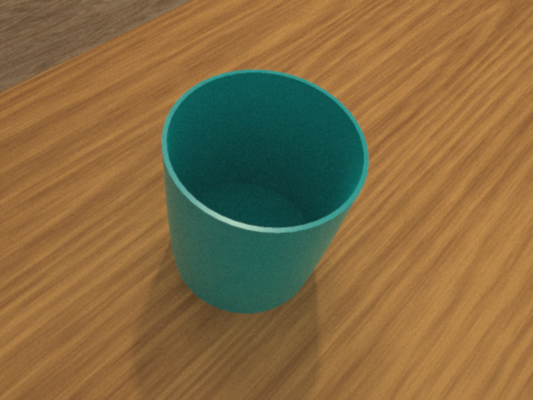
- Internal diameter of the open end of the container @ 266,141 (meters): 0.09 m
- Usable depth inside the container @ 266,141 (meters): 0.10 m
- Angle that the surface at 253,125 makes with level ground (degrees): 90°
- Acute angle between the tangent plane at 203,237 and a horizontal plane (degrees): 90°
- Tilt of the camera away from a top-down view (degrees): 34°
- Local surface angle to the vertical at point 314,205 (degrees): 2°
